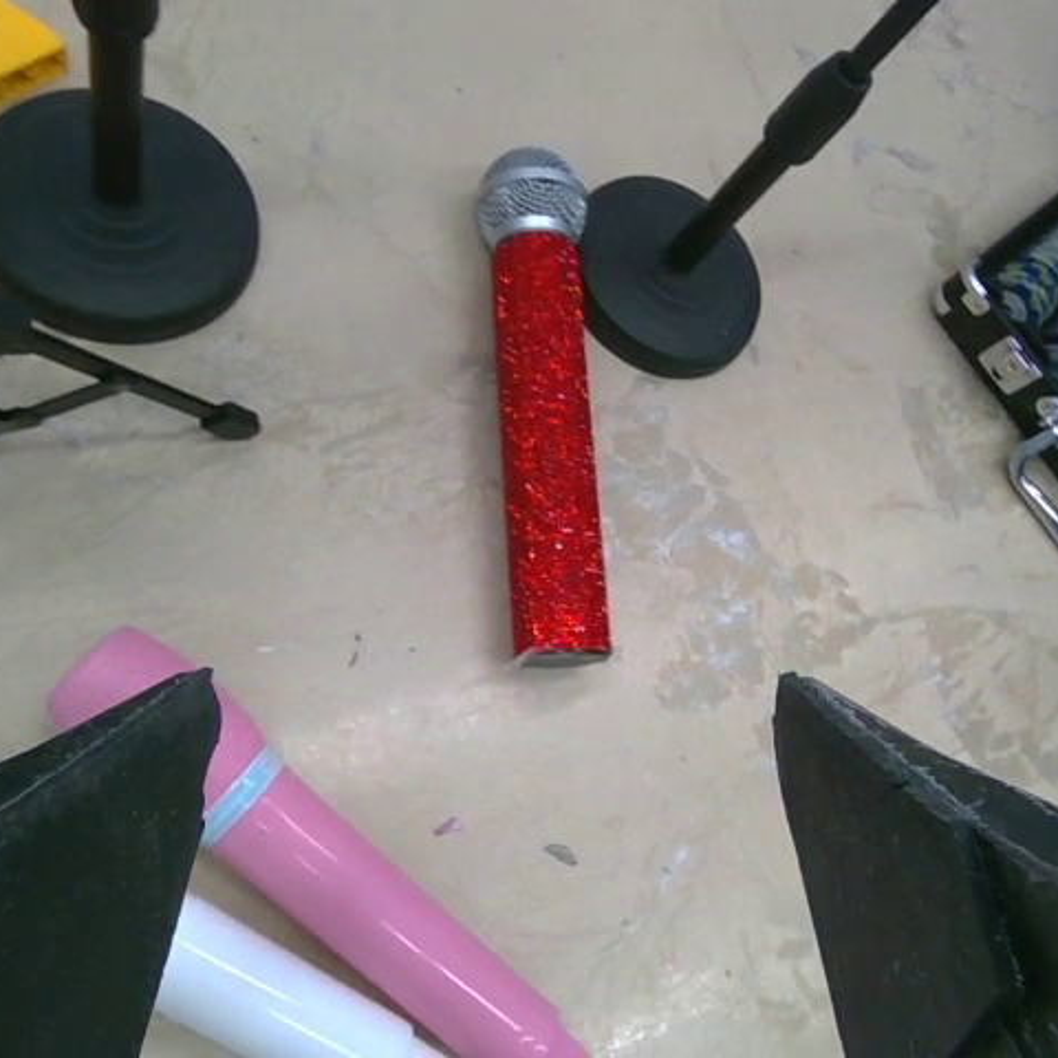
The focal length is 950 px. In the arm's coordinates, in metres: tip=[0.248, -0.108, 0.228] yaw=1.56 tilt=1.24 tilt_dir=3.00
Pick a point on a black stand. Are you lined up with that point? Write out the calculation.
Black stand: pixel (106, 192)
Spot straight below the gripper: (308, 804)
Error right in the picture: about -0.095 m
Error up in the picture: about 0.218 m
Picture right, in the arm's axes = (cos(yaw), sin(yaw)) = (cos(1.56), sin(1.56)) = (0.011, 1.000)
Picture up, in the arm's axes = (-sin(yaw), cos(yaw)) = (-1.000, 0.011)
Move = error right * picture right + error up * picture up = -0.095 * (0.011, 1.000) + 0.218 * (-1.000, 0.011) = (-0.219, -0.093) m
Target = tip + move = (0.248, -0.108) + (-0.219, -0.093) = (0.029, -0.201) m
Length of the move = sqrt((-0.219)^2 + (-0.093)^2) = 0.238 m
Lined up (within 0.02 m)? 0.238 >= 0.02, so no
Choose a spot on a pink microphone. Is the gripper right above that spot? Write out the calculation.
Pink microphone: pixel (281, 836)
Spot straight below the gripper: (308, 804)
Error right in the picture: about -0.008 m
Error up in the picture: about -0.010 m
Picture right, in the arm's axes = (cos(yaw), sin(yaw)) = (cos(1.56), sin(1.56)) = (0.011, 1.000)
Picture up, in the arm's axes = (-sin(yaw), cos(yaw)) = (-1.000, 0.011)
Move = error right * picture right + error up * picture up = -0.008 * (0.011, 1.000) + (-0.010) * (-1.000, 0.011) = (0.010, -0.008) m
Target = tip + move = (0.248, -0.108) + (0.010, -0.008) = (0.258, -0.116) m
Length of the move = sqrt(0.010^2 + (-0.008)^2) = 0.013 m
Lined up (within 0.02 m)? 0.013 < 0.02, so yes
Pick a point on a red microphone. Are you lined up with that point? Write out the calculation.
Red microphone: pixel (534, 197)
Spot straight below the gripper: (308, 804)
Error right in the picture: about 0.071 m
Error up in the picture: about 0.256 m
Picture right, in the arm's axes = (cos(yaw), sin(yaw)) = (cos(1.56), sin(1.56)) = (0.011, 1.000)
Picture up, in the arm's axes = (-sin(yaw), cos(yaw)) = (-1.000, 0.011)
Move = error right * picture right + error up * picture up = 0.071 * (0.011, 1.000) + 0.256 * (-1.000, 0.011) = (-0.255, 0.074) m
Target = tip + move = (0.248, -0.108) + (-0.255, 0.074) = (-0.007, -0.034) m
Length of the move = sqrt((-0.255)^2 + 0.074^2) = 0.266 m
Lined up (within 0.02 m)? 0.266 >= 0.02, so no
